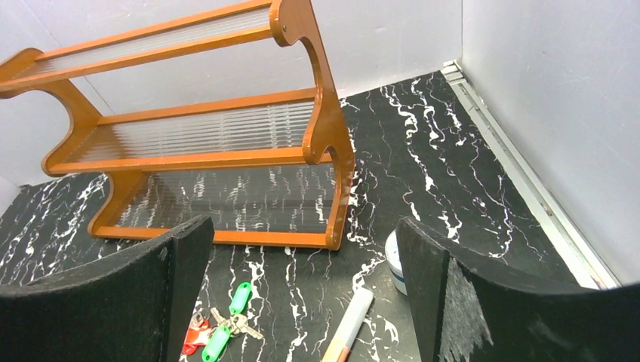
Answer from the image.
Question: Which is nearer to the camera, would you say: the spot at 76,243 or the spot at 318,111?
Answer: the spot at 318,111

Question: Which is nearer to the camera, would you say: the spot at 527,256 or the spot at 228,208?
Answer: the spot at 527,256

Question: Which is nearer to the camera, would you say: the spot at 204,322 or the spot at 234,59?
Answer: the spot at 204,322

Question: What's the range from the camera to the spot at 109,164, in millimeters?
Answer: about 506 mm

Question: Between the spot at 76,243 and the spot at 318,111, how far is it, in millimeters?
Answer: about 584 mm

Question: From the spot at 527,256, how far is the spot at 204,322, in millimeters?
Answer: about 433 mm

